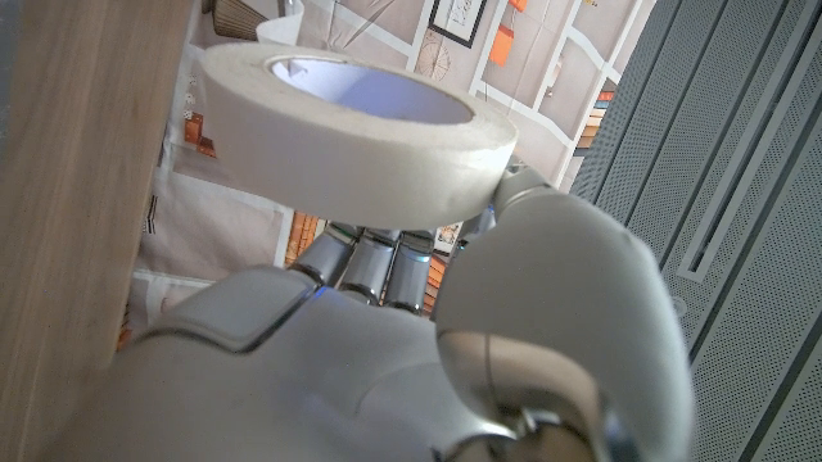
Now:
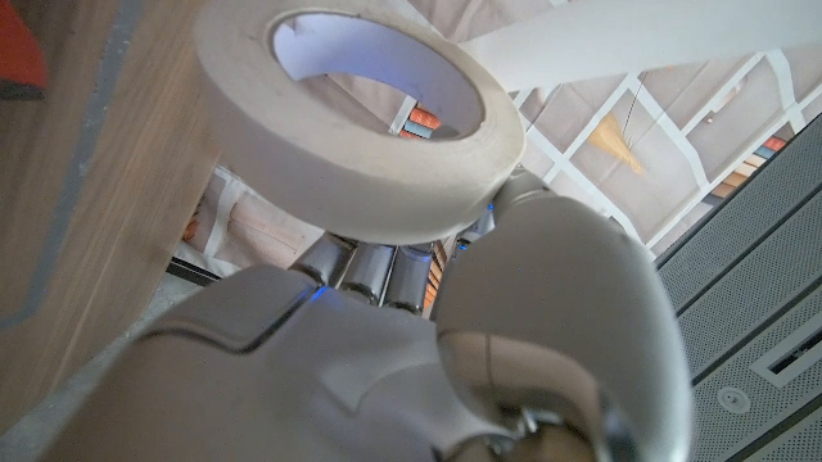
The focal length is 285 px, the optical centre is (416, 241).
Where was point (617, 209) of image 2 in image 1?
hidden
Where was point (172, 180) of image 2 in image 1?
[85, 298]
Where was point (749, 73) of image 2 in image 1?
[562, 52]
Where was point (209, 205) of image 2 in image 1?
[138, 310]
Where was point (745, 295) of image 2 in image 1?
[655, 216]
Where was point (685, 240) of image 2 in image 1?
[600, 188]
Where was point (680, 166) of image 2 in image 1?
[543, 135]
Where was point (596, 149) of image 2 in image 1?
hidden
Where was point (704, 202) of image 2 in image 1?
[575, 156]
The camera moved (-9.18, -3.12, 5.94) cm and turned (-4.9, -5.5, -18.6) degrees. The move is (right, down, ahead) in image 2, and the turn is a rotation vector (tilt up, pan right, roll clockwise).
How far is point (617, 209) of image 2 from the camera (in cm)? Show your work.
Match in image 1: hidden, so can't triangulate
Estimated depth ≈ 60.2 cm
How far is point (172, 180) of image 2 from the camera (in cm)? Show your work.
Match in image 1: (85, 298)
Lens distortion: small
Without the rotation = (85, 298) rotated by (4.9, 5.5, 18.6) degrees = (145, 176)
Disparity in x = 145 - 172 = -27 px
Pixels from centre = 145 - 416 = -271 px
Depth = (focal length * move right - pixels from centre * move ahead) / disparity = (285 * (-9.18) - (-271) * 5.94) / (-27) = (-2616.3 - (-1609.74)) / (-27) = -1006.56 / (-27) = 37.3 cm
